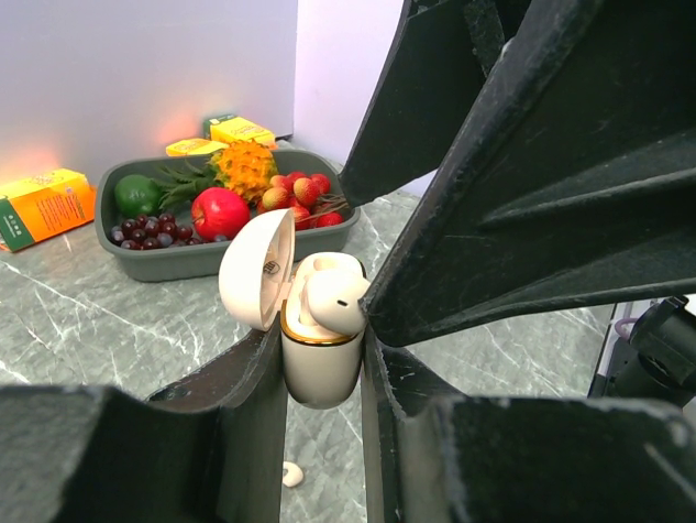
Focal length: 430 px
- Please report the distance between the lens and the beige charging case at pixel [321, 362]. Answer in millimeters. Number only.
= 108
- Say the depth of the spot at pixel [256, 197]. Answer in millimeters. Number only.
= 681
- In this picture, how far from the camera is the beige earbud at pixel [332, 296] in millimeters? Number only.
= 100
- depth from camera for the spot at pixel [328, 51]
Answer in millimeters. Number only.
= 831
